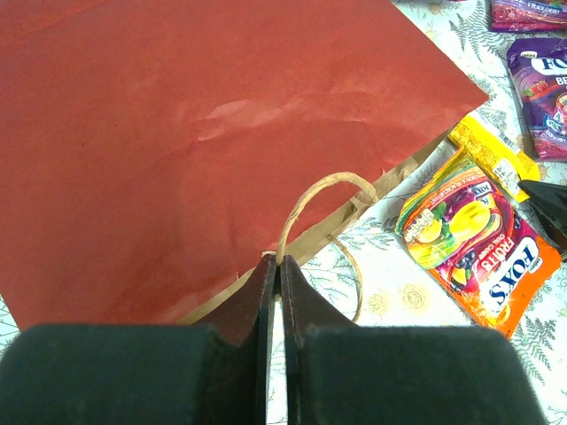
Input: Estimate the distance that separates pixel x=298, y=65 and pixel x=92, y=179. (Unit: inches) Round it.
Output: 6 inches
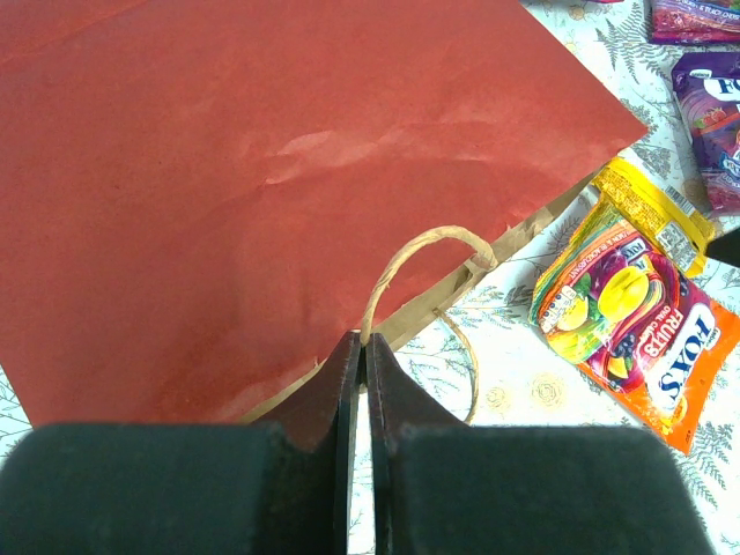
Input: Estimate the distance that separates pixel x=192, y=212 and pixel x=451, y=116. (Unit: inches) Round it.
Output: 5 inches
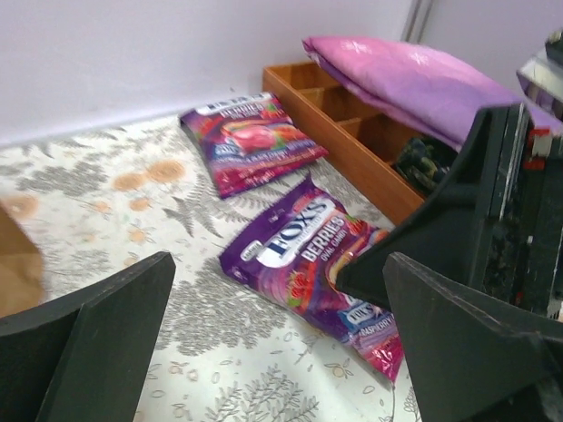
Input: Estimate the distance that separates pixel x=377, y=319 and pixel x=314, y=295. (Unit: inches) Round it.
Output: 2 inches
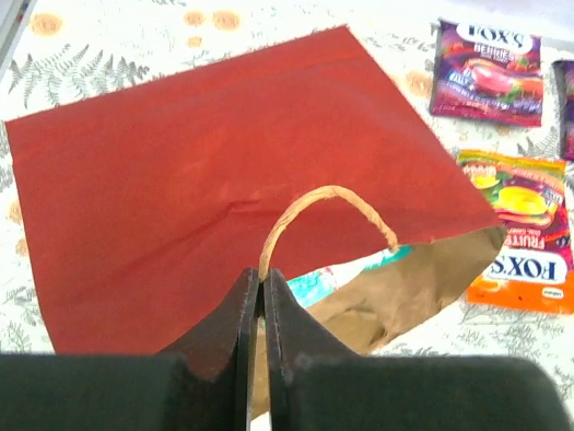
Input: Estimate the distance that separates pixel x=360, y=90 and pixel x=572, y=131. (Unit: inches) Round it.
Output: 14 inches
